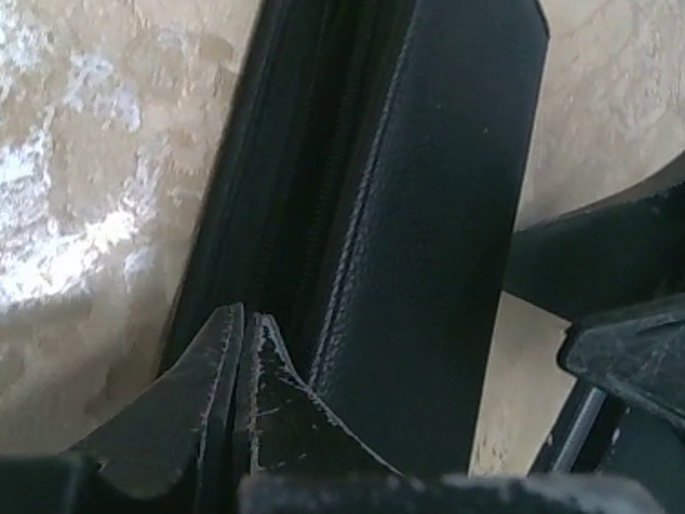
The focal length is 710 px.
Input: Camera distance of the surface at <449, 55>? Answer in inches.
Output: 7.1 inches.
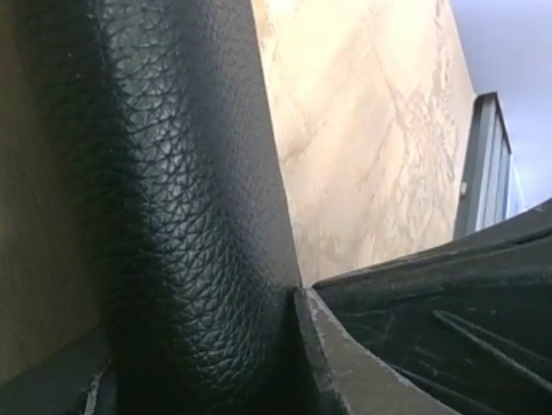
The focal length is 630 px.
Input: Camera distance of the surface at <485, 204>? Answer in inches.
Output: 20.3 inches.
